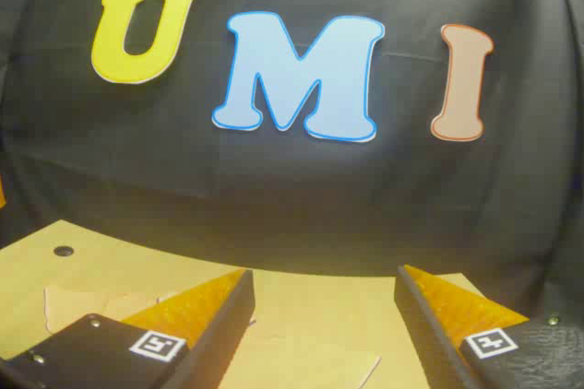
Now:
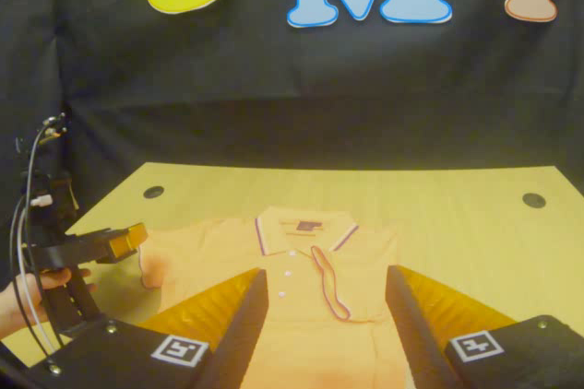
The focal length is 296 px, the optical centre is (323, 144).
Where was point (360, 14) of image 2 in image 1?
[283, 124]
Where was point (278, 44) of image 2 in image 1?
[199, 140]
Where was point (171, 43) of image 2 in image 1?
[101, 109]
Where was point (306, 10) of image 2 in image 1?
[232, 111]
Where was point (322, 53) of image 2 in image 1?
[239, 158]
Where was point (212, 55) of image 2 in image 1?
[136, 135]
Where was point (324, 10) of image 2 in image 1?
[249, 114]
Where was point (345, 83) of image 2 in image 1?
[256, 189]
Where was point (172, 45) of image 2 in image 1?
[102, 114]
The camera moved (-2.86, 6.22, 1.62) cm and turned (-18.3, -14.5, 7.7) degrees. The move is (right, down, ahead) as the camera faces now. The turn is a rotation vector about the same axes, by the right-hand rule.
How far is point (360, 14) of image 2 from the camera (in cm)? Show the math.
Match in image 1: (283, 124)
Lens distortion: too large to triangulate
Estimated depth ≈ 54.1 cm
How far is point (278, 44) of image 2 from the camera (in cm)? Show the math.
Match in image 1: (199, 140)
Lens distortion: too large to triangulate
Estimated depth ≈ 58.7 cm
